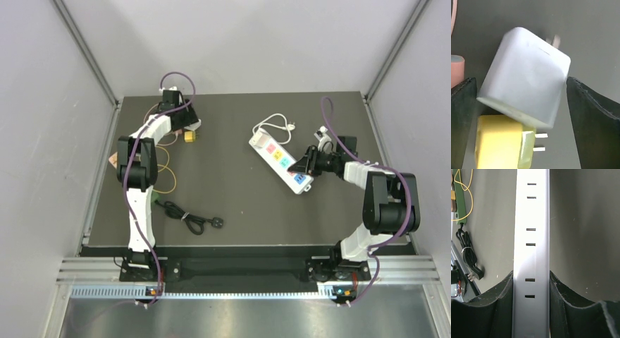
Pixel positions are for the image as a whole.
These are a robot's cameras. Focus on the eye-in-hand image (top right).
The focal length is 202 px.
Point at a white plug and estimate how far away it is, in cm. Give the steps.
Pixel: (524, 82)
Endpoints: (512, 117), (545, 41)
Apparent size = √((545 - 512)² + (117 - 41)²) = 83 px
Actual size ≈ 5.8 cm
Depth = focal length · actual size / apparent size = 202 · 5.8 / 83 = 14.1 cm
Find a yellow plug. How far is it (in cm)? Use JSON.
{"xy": [501, 151], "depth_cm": 14.6}
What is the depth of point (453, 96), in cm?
10.6
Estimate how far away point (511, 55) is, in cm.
13.2
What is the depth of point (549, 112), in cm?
13.8
